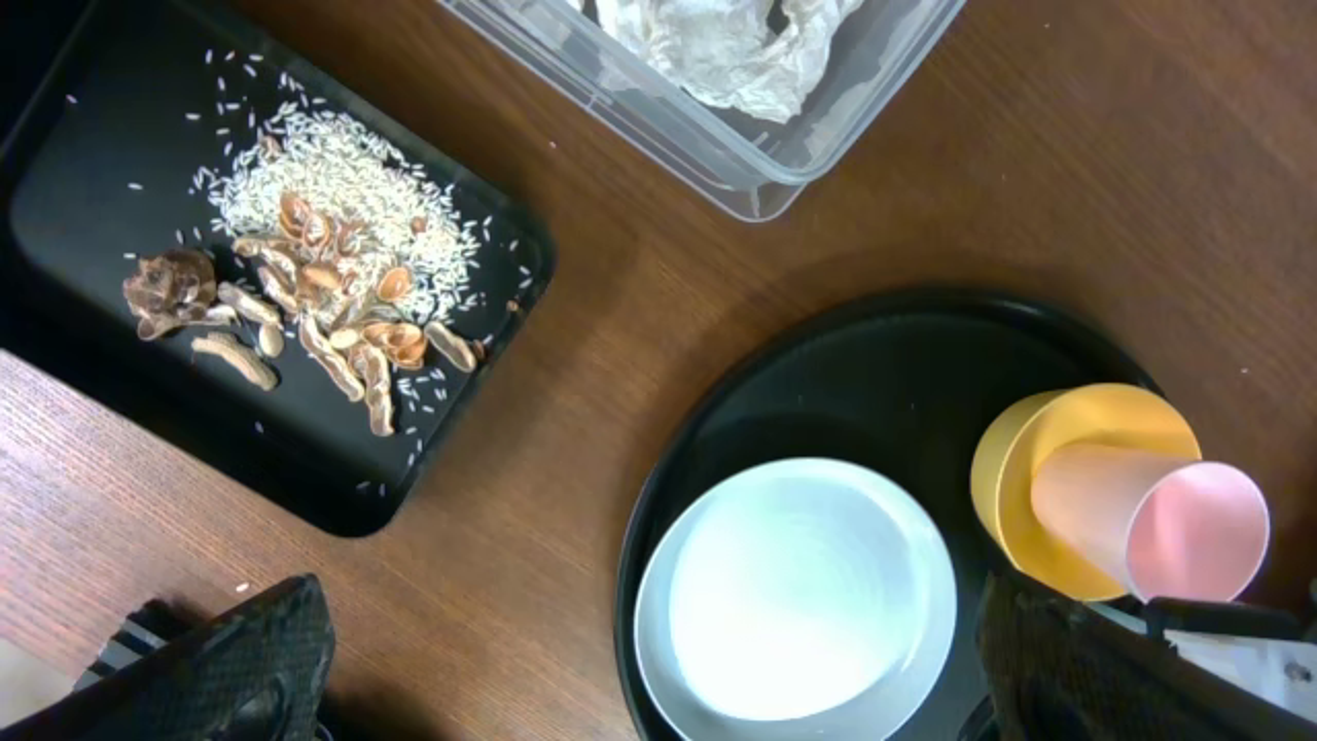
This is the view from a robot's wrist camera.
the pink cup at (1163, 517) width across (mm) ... 68
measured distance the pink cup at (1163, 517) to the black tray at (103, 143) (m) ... 0.548
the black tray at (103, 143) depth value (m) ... 0.328
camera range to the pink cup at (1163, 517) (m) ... 0.316
